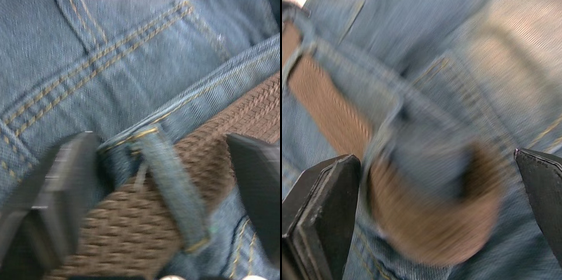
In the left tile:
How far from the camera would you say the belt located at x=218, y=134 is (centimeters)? 10.4
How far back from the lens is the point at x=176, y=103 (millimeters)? 112
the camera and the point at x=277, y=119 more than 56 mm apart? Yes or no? yes
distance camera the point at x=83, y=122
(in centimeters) 10.2
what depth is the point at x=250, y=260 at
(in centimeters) 11.0
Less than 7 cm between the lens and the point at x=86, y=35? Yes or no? no
